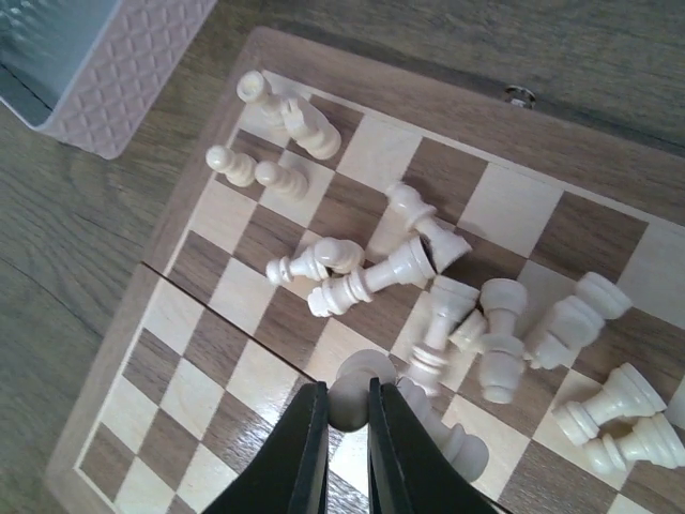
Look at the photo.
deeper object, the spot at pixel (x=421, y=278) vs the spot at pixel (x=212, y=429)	the spot at pixel (x=212, y=429)
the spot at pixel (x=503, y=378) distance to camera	14.1 cm
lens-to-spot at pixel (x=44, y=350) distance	28.6 cm
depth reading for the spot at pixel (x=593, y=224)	15.6 cm
